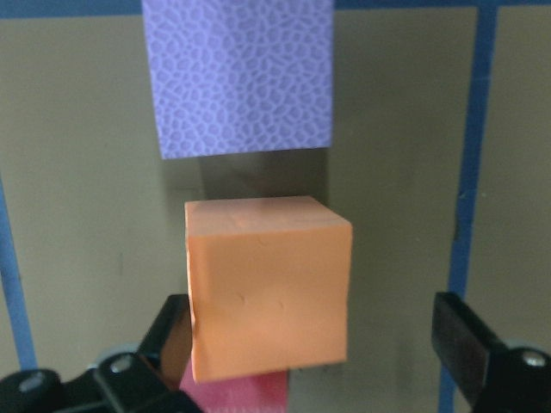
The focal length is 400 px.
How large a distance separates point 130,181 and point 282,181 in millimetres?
71

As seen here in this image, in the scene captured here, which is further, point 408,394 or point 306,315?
point 408,394

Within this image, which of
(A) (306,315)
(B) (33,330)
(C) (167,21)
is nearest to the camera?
(C) (167,21)

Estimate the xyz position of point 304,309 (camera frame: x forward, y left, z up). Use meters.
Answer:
(0.141, -0.009, -0.037)

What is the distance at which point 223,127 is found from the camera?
0.415 ft

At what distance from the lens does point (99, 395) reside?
0.310 feet

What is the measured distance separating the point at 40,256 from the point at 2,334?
5.0cm

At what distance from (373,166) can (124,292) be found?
0.135m

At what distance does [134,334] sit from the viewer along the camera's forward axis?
0.653 ft

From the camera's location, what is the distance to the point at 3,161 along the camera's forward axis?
0.599 ft

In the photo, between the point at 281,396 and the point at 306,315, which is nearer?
the point at 306,315

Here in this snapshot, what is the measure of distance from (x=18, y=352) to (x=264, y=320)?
147mm

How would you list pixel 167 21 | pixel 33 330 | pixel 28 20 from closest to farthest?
pixel 167 21 → pixel 28 20 → pixel 33 330

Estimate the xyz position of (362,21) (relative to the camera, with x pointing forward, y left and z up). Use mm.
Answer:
(174, -37, 80)

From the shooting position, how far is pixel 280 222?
145 mm

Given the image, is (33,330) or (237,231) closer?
(237,231)

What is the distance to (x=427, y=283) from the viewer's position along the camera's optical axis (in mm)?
200

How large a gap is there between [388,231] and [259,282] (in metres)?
0.084

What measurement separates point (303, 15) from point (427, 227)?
0.120 metres

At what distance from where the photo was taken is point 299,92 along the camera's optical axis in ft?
0.410

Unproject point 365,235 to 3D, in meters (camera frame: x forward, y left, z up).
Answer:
(0.193, -0.042, -0.014)

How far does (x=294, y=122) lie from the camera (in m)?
0.127

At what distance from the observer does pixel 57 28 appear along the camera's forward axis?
0.577 feet
